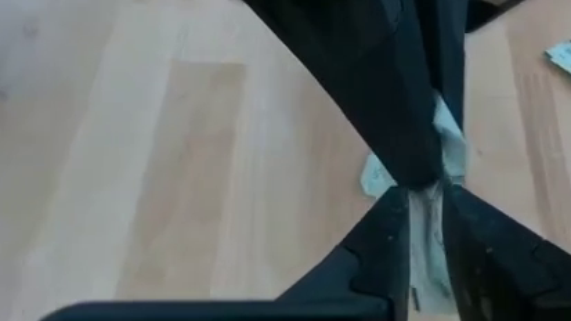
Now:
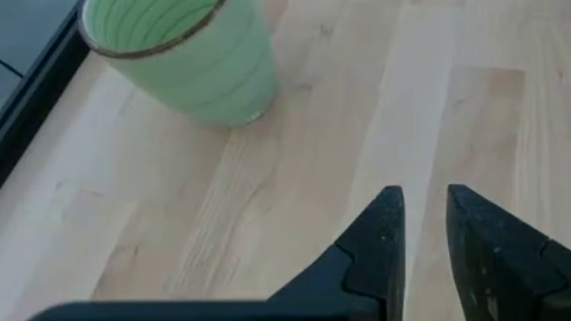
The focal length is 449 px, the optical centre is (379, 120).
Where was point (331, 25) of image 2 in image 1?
[37, 24]
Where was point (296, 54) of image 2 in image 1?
out of view
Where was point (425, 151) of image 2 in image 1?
[140, 151]
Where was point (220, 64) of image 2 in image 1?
out of view
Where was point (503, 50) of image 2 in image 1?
[228, 44]
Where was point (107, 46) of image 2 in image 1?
out of view
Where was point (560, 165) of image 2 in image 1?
[276, 150]
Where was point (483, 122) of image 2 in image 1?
[203, 116]
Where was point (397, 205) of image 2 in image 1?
on the gripper
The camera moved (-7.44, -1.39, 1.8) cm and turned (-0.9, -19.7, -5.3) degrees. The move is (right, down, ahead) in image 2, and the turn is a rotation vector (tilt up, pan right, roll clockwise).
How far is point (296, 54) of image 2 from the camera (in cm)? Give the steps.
Match in image 1: out of view, so can't triangulate
Depth by eye ~ 33.4 cm
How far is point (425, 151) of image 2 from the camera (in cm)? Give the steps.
Match in image 1: (140, 151)
Lens distortion: small
Without the rotation = (140, 151) rotated by (0.9, 19.7, 5.3) degrees = (312, 128)
Disparity in x = 312 - 425 = -113 px
Pixels from centre = 312 - 379 = -67 px
Depth = (focal length * move right - pixels from centre * move ahead) / disparity = (449 * (-7.44) - (-67) * 1.8) / (-113) = (-3340.56 - (-120.6)) / (-113) = -3219.96 / (-113) = 28.5 cm
